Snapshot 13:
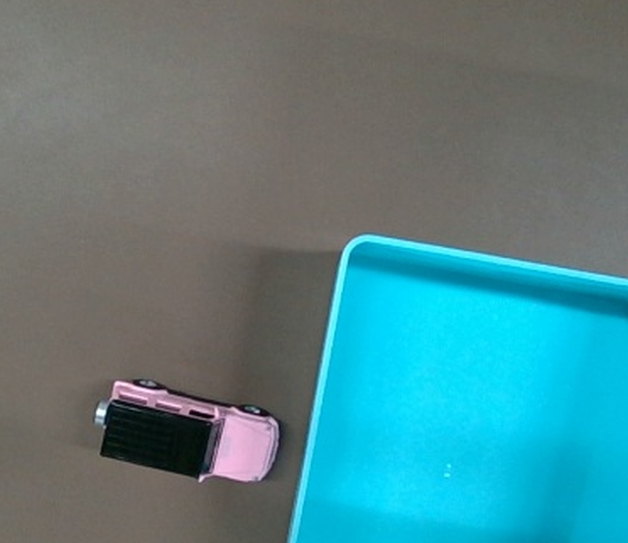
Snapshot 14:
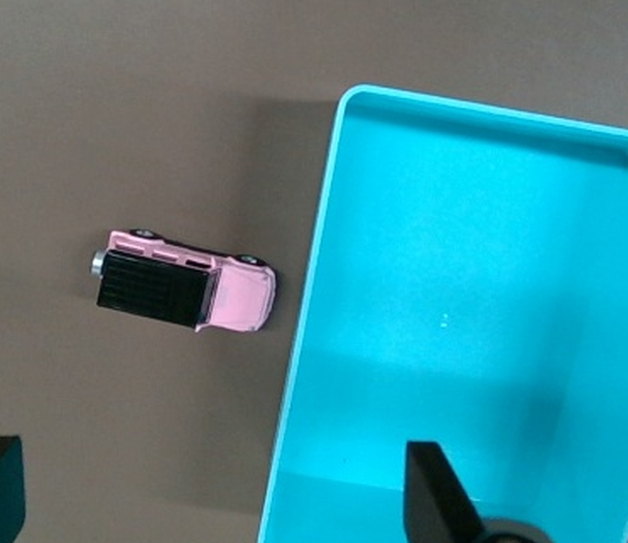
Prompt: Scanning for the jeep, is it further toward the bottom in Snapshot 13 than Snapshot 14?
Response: Yes.

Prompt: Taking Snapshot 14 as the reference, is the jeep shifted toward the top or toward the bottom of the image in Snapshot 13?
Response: Toward the bottom.

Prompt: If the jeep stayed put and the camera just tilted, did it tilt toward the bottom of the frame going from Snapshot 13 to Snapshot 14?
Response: Yes.

